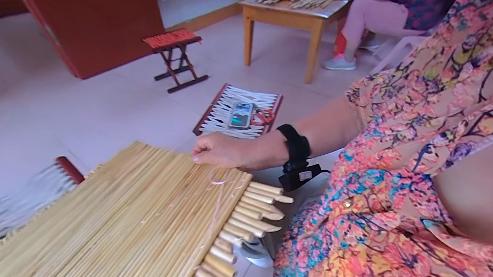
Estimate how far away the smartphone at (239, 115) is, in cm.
83.2
